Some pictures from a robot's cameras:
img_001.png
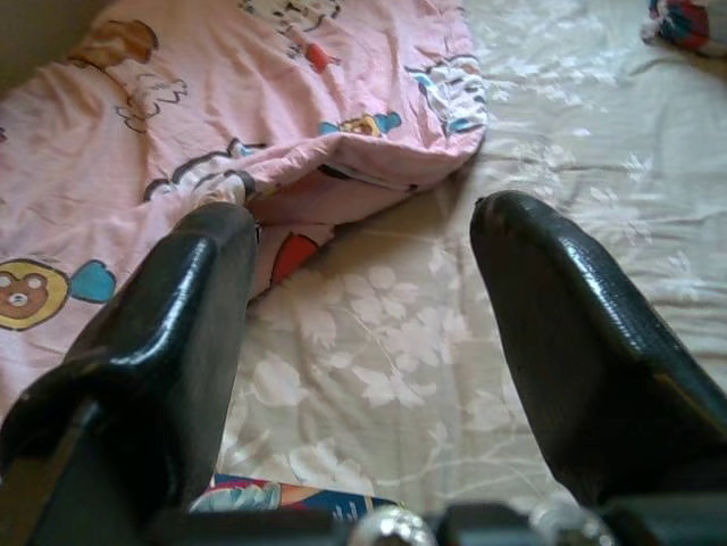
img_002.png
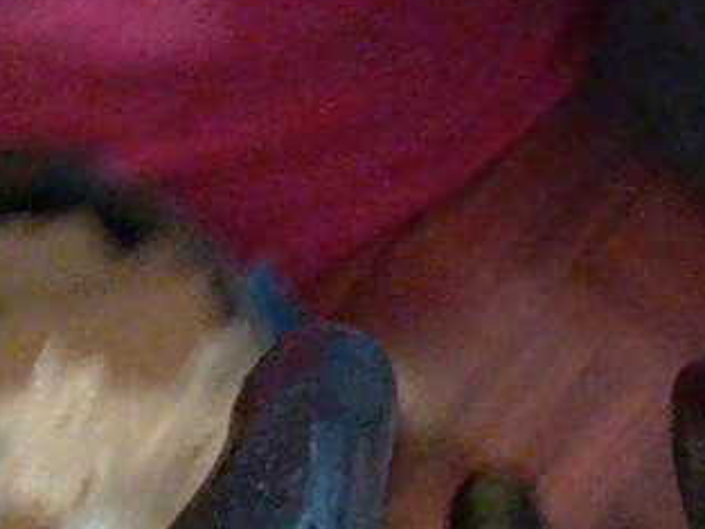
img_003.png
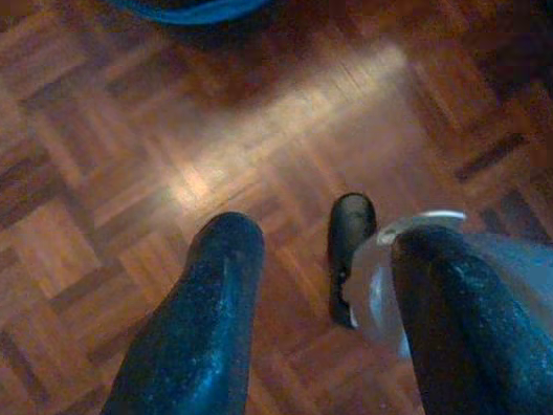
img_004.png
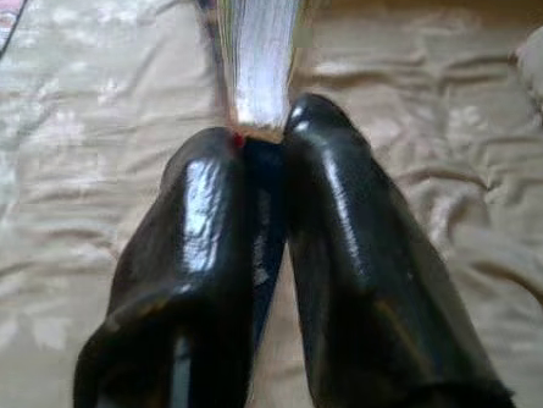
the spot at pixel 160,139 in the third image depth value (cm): 65.6
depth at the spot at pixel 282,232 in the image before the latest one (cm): 64.1
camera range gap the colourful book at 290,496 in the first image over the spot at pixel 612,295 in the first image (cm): 25.8
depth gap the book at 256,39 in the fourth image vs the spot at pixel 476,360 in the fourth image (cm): 2.8
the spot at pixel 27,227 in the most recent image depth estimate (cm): 52.5
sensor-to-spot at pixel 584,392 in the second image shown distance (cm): 63.4
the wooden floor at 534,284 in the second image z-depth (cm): 64.9
